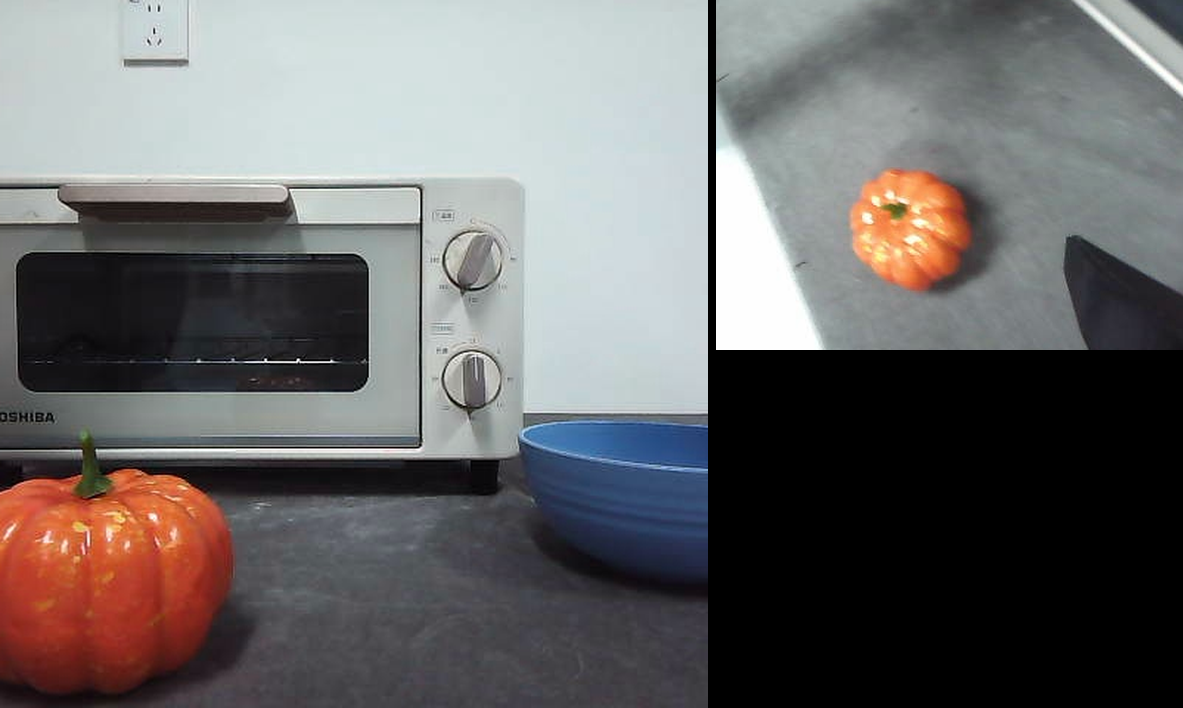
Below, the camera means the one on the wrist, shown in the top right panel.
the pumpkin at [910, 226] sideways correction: right: 19 millimeters
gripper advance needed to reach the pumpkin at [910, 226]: 207 millimeters
